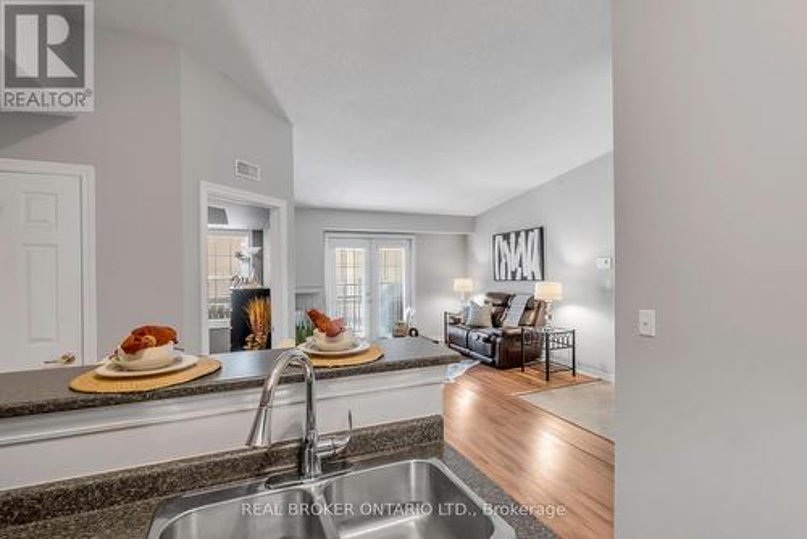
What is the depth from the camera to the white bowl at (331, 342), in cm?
111.4
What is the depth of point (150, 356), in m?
0.902
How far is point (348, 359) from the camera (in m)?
1.073
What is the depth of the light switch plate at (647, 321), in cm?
163.4
